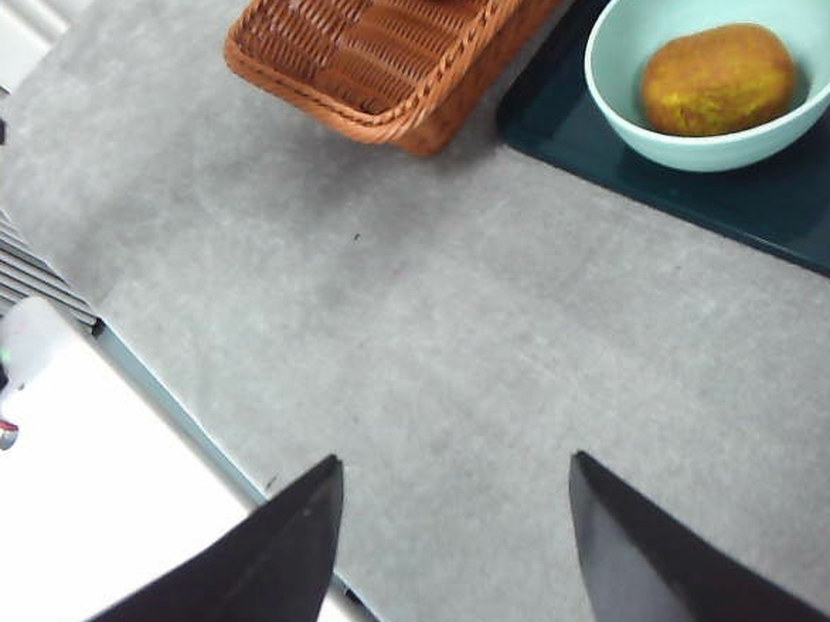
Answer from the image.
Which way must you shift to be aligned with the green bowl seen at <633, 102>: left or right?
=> right
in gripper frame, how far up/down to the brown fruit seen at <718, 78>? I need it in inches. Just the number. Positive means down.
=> -2.7
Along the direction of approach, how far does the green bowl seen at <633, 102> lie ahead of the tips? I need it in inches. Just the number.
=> 10.0
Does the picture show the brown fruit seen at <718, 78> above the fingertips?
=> yep
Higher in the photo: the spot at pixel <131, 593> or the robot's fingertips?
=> the robot's fingertips
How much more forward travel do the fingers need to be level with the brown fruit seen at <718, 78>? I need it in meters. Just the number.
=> 0.215
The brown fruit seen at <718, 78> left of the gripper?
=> nope
